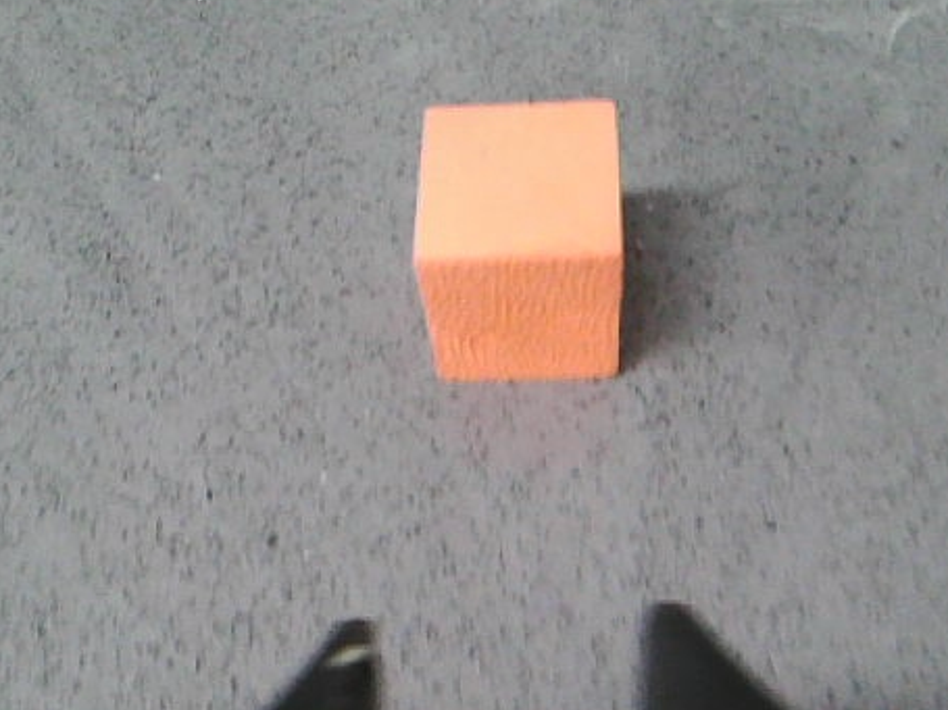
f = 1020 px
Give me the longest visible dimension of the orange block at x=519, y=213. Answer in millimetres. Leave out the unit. 85
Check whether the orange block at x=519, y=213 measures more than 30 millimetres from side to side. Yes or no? Yes.
